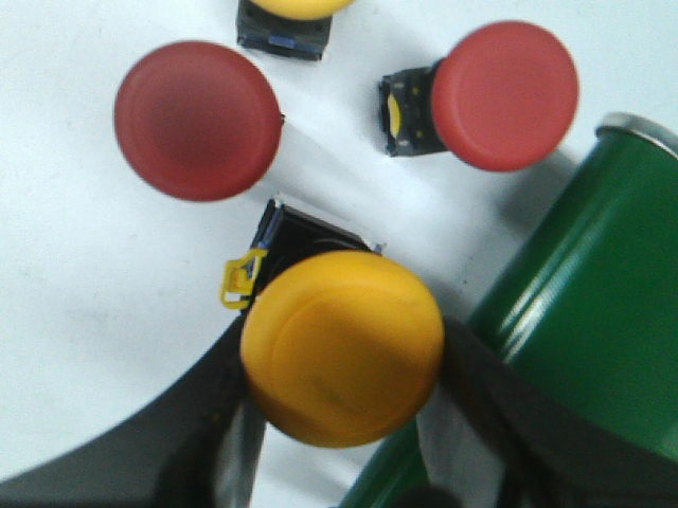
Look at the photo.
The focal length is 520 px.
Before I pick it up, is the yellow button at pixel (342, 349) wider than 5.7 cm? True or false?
false
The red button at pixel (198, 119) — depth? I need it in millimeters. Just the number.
122
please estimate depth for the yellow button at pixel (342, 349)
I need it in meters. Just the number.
0.094
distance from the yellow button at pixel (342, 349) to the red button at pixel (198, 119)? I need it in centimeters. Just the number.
6.5
